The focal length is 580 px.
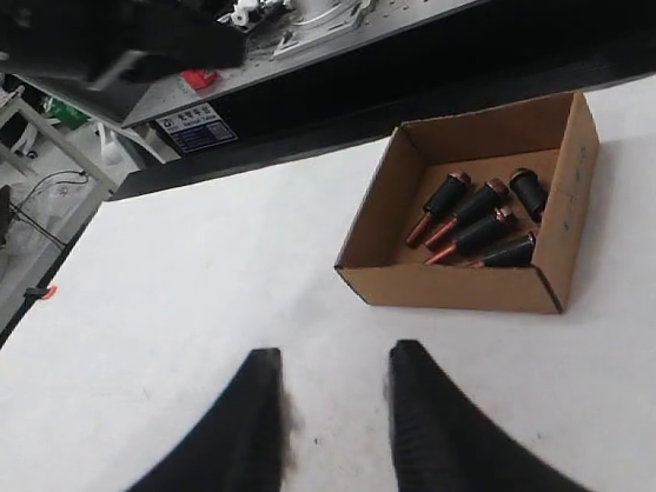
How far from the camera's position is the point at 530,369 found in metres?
0.35

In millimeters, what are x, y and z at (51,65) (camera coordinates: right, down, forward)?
(-138, -90, 287)

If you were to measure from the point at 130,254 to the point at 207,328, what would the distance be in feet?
0.76

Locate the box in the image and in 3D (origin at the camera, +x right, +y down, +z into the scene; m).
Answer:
(543, 290), at (0.124, 0.025, 0.333)

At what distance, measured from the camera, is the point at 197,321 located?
56.1cm

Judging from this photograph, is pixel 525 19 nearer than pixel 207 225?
Yes

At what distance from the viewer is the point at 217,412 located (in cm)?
9.5

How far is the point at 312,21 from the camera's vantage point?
0.68 metres

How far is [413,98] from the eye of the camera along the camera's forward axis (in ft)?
1.98

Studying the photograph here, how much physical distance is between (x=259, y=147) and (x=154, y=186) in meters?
0.19

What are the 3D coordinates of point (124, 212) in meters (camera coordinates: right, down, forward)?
(-0.287, -0.047, 0.814)

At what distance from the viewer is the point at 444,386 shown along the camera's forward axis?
0.10 m

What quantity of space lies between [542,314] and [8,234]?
226.0 centimetres

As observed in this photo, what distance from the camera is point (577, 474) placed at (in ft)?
0.99

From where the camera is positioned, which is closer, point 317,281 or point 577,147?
point 577,147

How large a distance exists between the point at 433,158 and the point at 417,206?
4.8 centimetres

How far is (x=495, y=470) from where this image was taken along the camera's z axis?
76 millimetres

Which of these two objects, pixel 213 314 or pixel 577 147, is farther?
pixel 213 314
